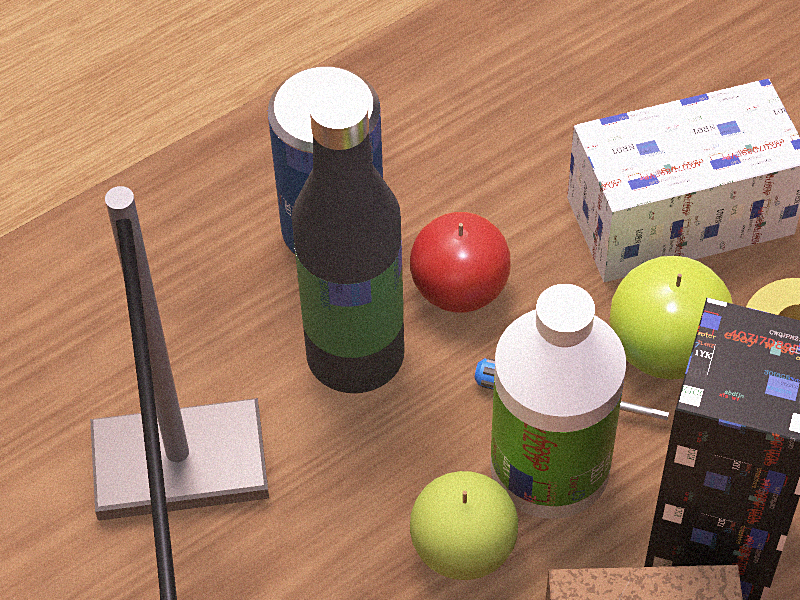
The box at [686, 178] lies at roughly one hundred fourteen centimetres from the camera.
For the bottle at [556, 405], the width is seven centimetres.
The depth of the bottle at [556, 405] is one hundred centimetres.
